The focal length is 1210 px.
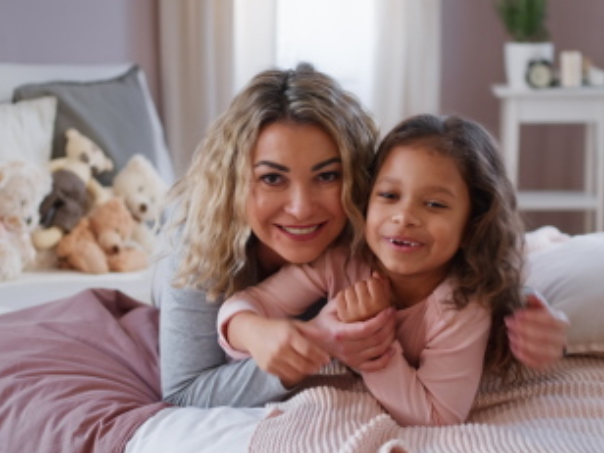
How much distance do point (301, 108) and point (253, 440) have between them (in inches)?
17.0

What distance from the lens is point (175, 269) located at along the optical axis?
1.68 m

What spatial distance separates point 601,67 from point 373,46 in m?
1.12

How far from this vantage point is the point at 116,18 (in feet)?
12.3

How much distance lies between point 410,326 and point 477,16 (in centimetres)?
353

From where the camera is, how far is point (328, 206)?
60.8 inches

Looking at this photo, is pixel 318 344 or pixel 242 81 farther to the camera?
pixel 242 81

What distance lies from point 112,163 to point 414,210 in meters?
1.44

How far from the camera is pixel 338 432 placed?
1.38m

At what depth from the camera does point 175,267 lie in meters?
1.68

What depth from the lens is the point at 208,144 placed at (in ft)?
5.34

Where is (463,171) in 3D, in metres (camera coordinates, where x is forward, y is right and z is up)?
(1.48, 0.20, 0.07)

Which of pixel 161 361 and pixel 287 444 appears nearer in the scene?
pixel 287 444

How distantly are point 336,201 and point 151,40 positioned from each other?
2499 mm

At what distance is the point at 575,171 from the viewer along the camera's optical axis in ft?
16.2

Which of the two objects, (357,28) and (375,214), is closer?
(375,214)

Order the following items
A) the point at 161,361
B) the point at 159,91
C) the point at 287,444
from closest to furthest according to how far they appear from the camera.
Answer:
1. the point at 287,444
2. the point at 161,361
3. the point at 159,91

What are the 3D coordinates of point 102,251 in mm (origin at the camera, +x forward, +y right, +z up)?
(2582, -423, -54)

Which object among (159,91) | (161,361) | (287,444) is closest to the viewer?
(287,444)

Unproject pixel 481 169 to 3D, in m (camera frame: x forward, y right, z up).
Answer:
(1.49, 0.22, 0.07)

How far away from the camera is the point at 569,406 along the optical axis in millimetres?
1497

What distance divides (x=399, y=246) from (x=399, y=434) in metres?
0.23

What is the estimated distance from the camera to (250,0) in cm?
396
